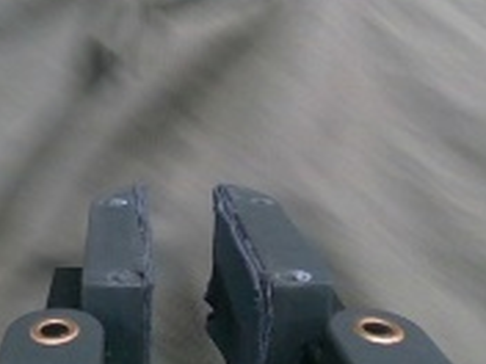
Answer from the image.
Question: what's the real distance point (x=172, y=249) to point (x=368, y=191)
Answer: 5.3 cm

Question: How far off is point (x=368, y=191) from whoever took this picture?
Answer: 15.2 cm

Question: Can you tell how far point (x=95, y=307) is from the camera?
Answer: 7.3 cm

